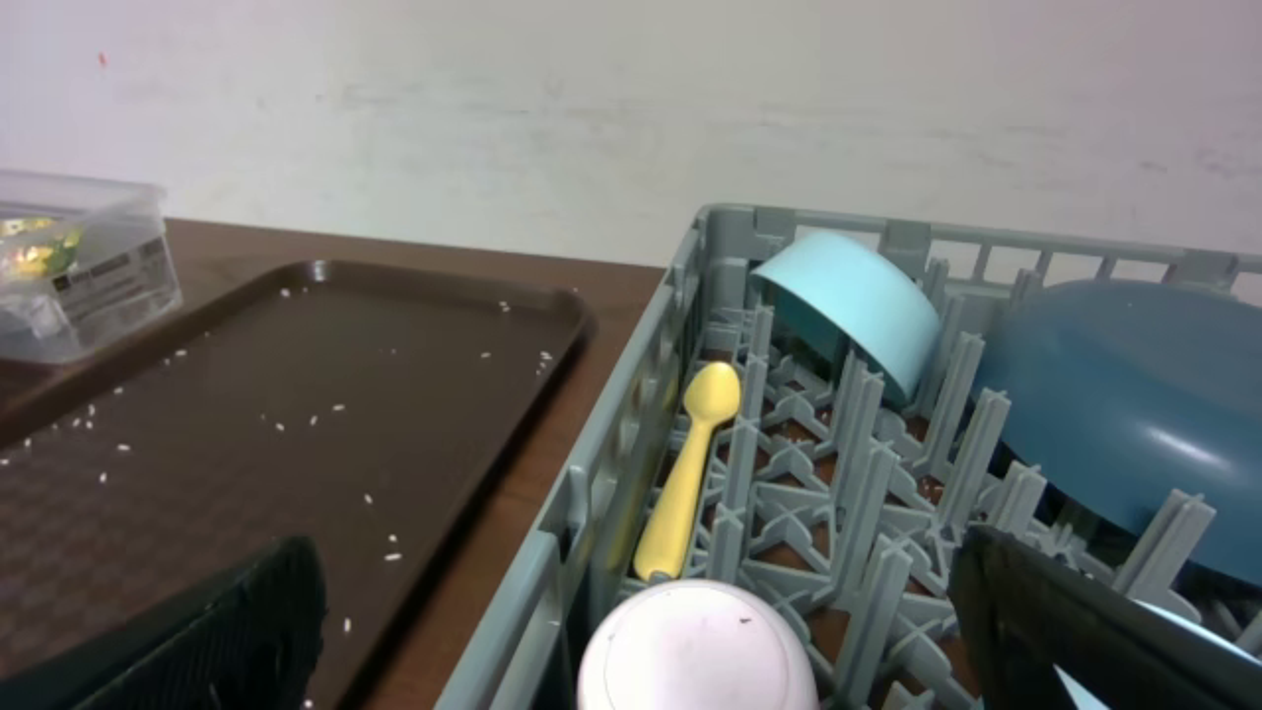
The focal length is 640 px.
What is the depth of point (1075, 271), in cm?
45.4
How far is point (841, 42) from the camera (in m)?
0.498
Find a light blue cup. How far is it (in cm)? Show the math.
Pixel: (848, 296)
Edge pixels: (774, 257), (930, 354)
Span in pixels = sqrt((930 - 774)**2 + (354 - 257)**2) = 184 px
True span ~ 10.0 cm
Depth = focal length * true span / span in pixels = 640 * 10.0 / 184 = 34.8 cm
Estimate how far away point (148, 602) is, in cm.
28.4
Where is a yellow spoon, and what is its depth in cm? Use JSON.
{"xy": [712, 397], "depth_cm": 37.8}
